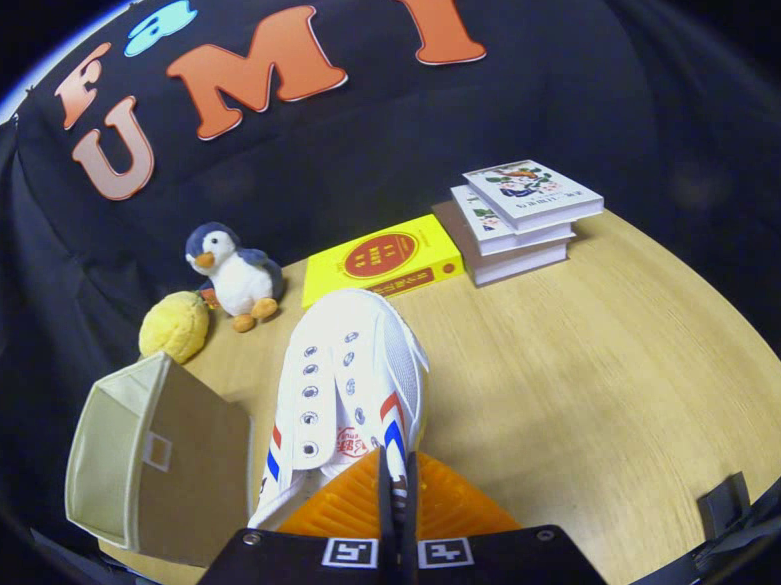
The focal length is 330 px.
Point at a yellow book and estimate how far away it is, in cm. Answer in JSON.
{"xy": [398, 259], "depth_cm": 50.5}
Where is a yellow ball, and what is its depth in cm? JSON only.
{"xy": [175, 322], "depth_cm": 50.7}
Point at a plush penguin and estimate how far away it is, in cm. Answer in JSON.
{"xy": [242, 272], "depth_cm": 52.7}
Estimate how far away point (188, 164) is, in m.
0.579
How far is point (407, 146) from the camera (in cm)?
62.6
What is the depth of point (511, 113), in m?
0.565
